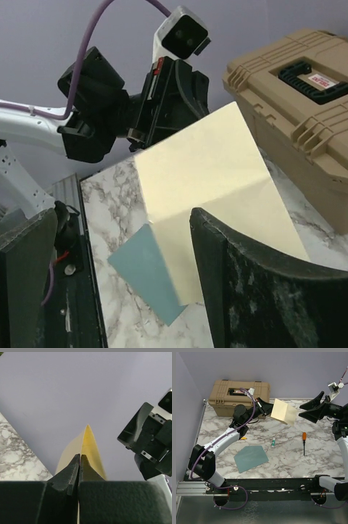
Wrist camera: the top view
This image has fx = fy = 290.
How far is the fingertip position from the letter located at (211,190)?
99 millimeters
